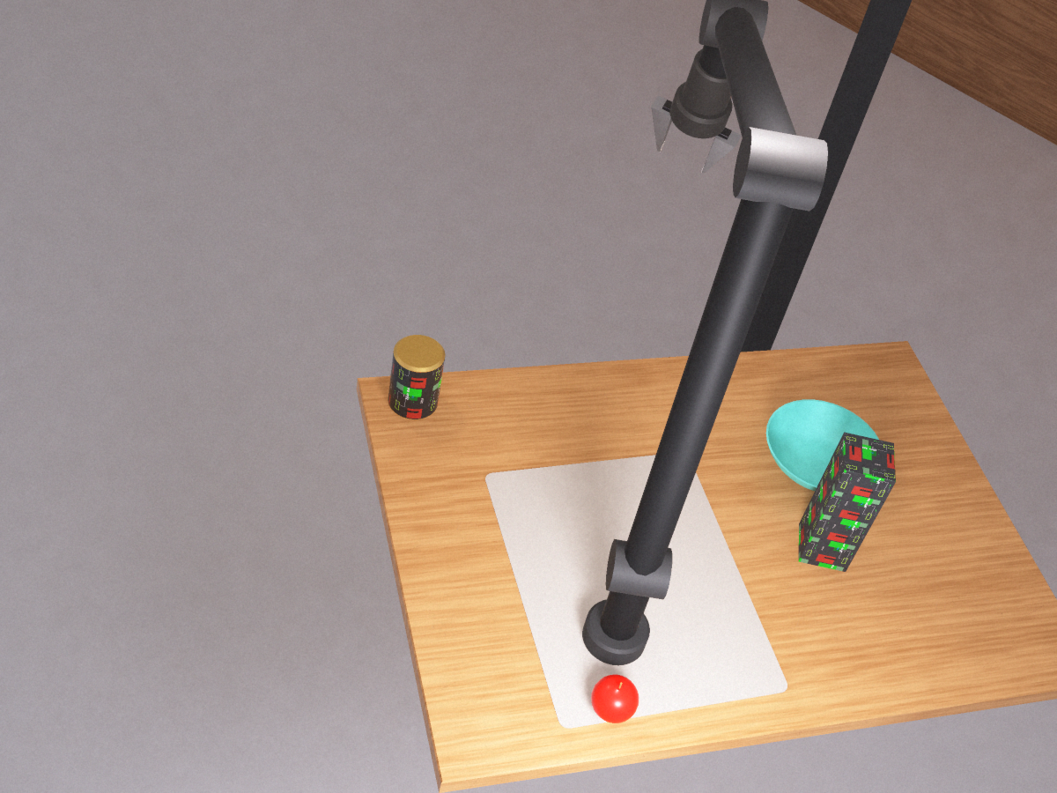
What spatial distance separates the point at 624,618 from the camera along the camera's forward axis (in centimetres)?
169.3

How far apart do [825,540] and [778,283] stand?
136.7 cm

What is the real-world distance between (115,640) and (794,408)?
1468 millimetres

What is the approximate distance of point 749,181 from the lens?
120.4 cm

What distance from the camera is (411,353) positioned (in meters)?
1.916

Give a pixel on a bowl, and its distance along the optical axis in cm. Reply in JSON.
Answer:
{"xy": [810, 437], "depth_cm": 207.1}

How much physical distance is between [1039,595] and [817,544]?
1.135ft

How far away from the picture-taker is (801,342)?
142.47 inches

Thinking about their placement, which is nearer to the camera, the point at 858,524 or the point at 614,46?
the point at 858,524

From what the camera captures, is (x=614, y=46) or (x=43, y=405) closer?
(x=43, y=405)

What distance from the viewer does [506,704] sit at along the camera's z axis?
168.4 cm

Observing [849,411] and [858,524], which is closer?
[858,524]

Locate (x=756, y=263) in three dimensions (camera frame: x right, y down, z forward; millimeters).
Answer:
(216, -126, 1278)

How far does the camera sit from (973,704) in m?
1.797

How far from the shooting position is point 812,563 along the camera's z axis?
1906mm

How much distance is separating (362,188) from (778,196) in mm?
2680

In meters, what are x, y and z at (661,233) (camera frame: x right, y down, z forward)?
(0.380, -0.463, 3.839)

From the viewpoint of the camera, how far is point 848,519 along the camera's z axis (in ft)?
5.997
